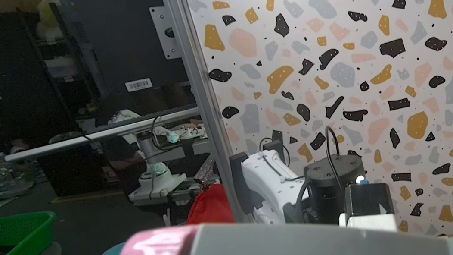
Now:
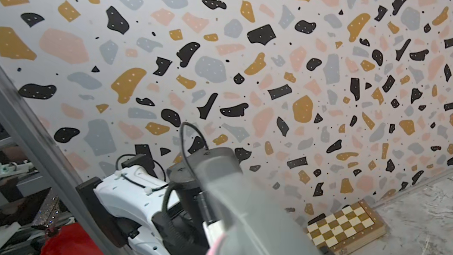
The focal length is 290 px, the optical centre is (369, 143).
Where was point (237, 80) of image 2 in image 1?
[363, 87]
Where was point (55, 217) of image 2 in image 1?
[208, 176]
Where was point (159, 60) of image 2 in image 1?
[304, 61]
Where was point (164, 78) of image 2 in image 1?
[305, 77]
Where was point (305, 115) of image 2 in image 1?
[418, 131]
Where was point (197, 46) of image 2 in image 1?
[336, 52]
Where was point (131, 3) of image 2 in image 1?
[294, 12]
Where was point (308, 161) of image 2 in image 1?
[413, 178]
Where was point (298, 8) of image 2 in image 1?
[432, 25]
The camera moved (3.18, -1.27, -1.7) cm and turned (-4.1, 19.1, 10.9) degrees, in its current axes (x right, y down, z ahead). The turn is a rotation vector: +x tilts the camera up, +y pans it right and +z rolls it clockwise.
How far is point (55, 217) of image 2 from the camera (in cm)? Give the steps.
In image 1: (208, 176)
Lens distortion: small, but non-square pixels can throw off triangulation
Estimated depth ≈ 66.9 cm
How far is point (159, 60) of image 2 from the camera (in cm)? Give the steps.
In image 1: (304, 61)
Lens distortion: small, but non-square pixels can throw off triangulation
Estimated depth ≈ 58.1 cm
